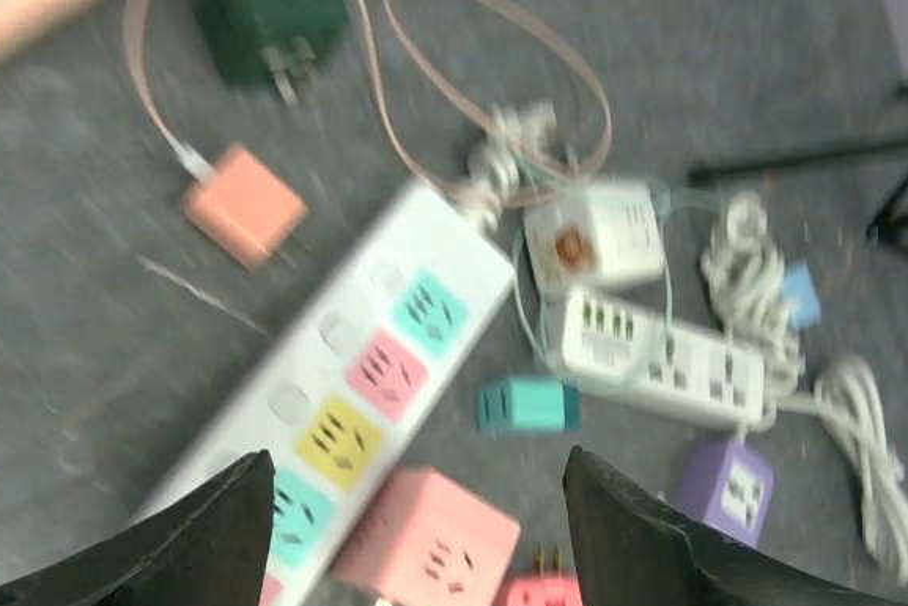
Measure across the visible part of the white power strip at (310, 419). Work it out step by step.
Actual span ≈ 7.9 cm
Endpoints: (250, 379), (387, 471)
Span in the image = √((387 − 250)² + (471 − 379)²) = 165 px
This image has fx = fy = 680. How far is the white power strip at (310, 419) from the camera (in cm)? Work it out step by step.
Distance = focal length × actual span ÷ span in the image = 680 × 7.9 ÷ 165 = 32.6 cm
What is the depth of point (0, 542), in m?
0.280
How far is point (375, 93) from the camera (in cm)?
39.6
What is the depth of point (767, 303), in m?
0.474
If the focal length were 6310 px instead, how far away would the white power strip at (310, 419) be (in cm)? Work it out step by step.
Distance = focal length × actual span ÷ span in the image = 6310 × 7.9 ÷ 165 = 302.1 cm
